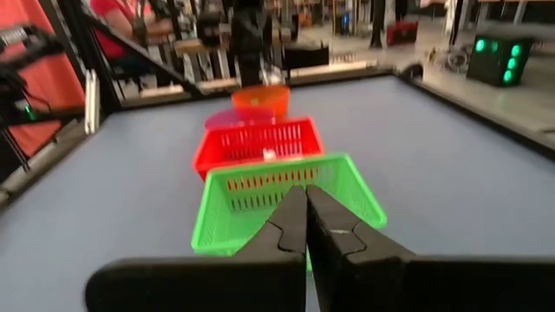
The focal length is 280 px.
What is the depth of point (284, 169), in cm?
30.2
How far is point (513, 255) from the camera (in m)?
0.237
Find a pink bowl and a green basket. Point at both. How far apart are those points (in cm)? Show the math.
Pink bowl: at (244, 116), depth ~ 50.9 cm
Green basket: at (245, 189), depth ~ 30.6 cm
Gap across the image ~ 11.2 cm
Depth gap = 50.9 - 30.6 = 20.3 cm
Total distance = sqrt(gap across the image**2 + depth gap**2) = sqrt(11.2**2 + 20.3**2) = 23.2 cm
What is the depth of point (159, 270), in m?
0.034
